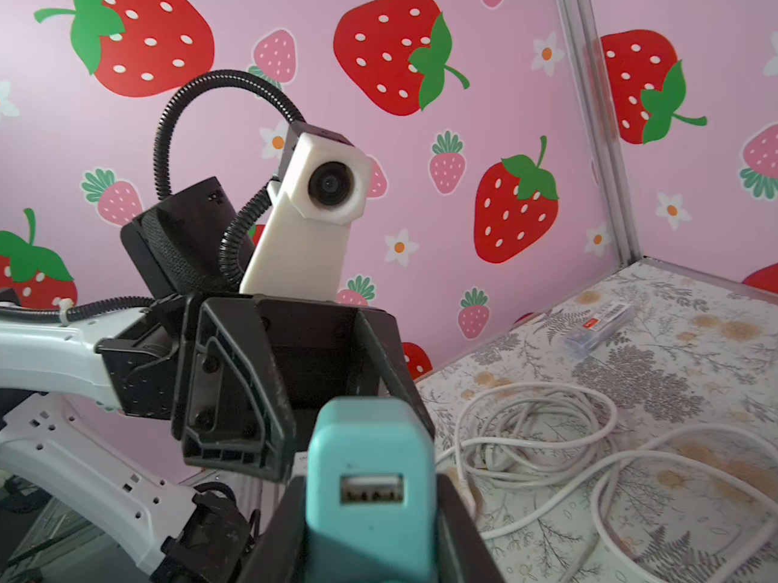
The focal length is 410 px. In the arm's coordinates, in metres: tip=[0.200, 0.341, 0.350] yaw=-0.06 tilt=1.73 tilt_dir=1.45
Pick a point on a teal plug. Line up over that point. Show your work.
Teal plug: pixel (373, 576)
Where the gripper would land: (367, 501)
Gap right in the picture ≈ 0.003 m
Gap up in the picture ≈ -0.020 m
Picture right, in the arm's axes = (cos(yaw), sin(yaw)) = (cos(-0.06), sin(-0.06)) = (0.998, -0.060)
Picture up, in the arm's axes = (-sin(yaw), cos(yaw)) = (0.060, 0.998)
Move = gap right × picture right + gap up × picture up = 0.003 × (0.998, -0.060) + (-0.020) × (0.060, 0.998) = (0.002, -0.020) m
New position = tip + move = (0.200, 0.341) + (0.002, -0.020) = (0.202, 0.321) m
Length of the move = √(0.002² + (-0.020)²) = 0.02010 m
Already lined up (within 0.02 m)? 0.02010 ≥ 0.02, so no
